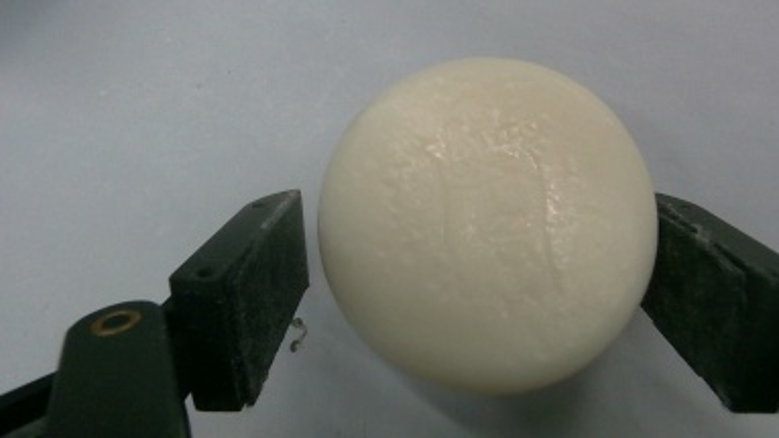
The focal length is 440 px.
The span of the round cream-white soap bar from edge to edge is 5 centimetres.
